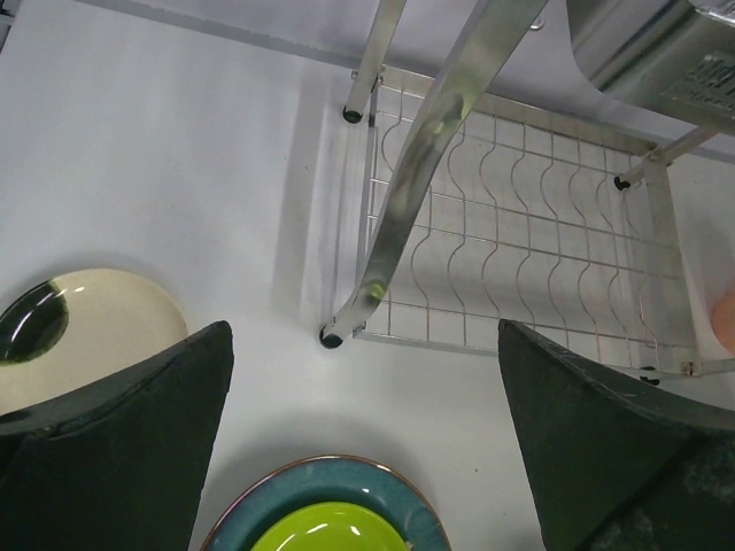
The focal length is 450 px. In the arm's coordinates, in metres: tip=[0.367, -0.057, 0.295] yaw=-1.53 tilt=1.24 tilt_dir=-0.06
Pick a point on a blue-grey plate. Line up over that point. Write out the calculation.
Blue-grey plate: pixel (358, 481)
Spot straight below the gripper: (284, 400)
Gap right in the picture ≈ 0.064 m
Gap up in the picture ≈ -0.068 m
Picture right, in the arm's axes = (cos(yaw), sin(yaw)) = (cos(-1.53), sin(-1.53)) = (0.041, -0.999)
Picture up, in the arm's axes = (-sin(yaw), cos(yaw)) = (0.999, 0.041)
Move = gap right × picture right + gap up × picture up = 0.064 × (0.041, -0.999) + (-0.068) × (0.999, 0.041) = (-0.065, -0.067) m
New position = tip + move = (0.367, -0.057) + (-0.065, -0.067) = (0.302, -0.124) m
Distance to move = √((-0.065)² + (-0.067)²) = 0.093 m
Lined up already (within 0.02 m)? 0.093 ≥ 0.02, so no
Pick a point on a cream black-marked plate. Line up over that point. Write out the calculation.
Cream black-marked plate: pixel (87, 324)
Spot straight below the gripper: (284, 400)
Gap right in the picture ≈ -0.170 m
Gap up in the picture ≈ 0.059 m
Picture right, in the arm's axes = (cos(yaw), sin(yaw)) = (cos(-1.53), sin(-1.53)) = (0.041, -0.999)
Picture up, in the arm's axes = (-sin(yaw), cos(yaw)) = (0.999, 0.041)
Move = gap right × picture right + gap up × picture up = -0.170 × (0.041, -0.999) + 0.059 × (0.999, 0.041) = (0.052, 0.172) m
New position = tip + move = (0.367, -0.057) + (0.052, 0.172) = (0.419, 0.115) m
Distance to move = √(0.052² + 0.172²) = 0.180 m
Lined up already (within 0.02 m)? 0.180 ≥ 0.02, so no
